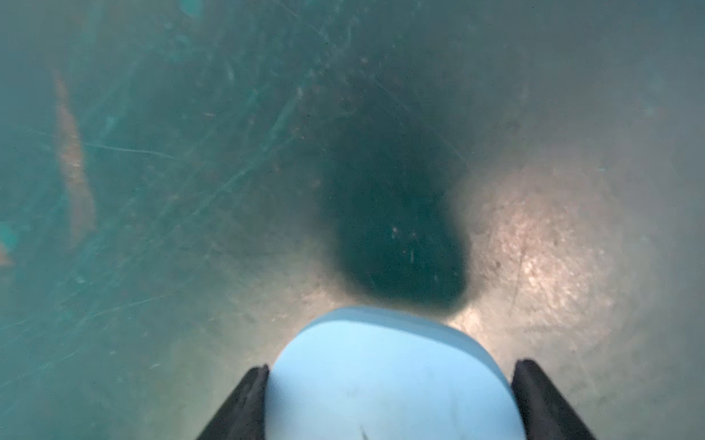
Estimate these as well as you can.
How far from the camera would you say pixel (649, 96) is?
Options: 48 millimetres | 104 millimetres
104 millimetres
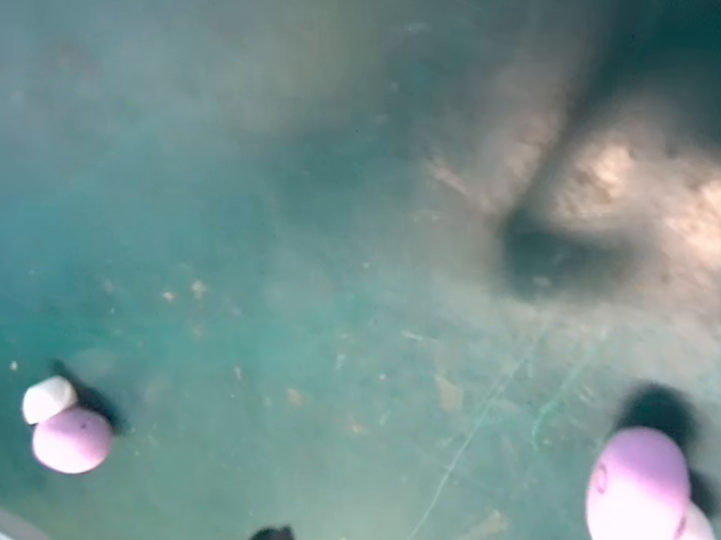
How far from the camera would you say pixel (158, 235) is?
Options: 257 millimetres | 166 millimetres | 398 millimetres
166 millimetres
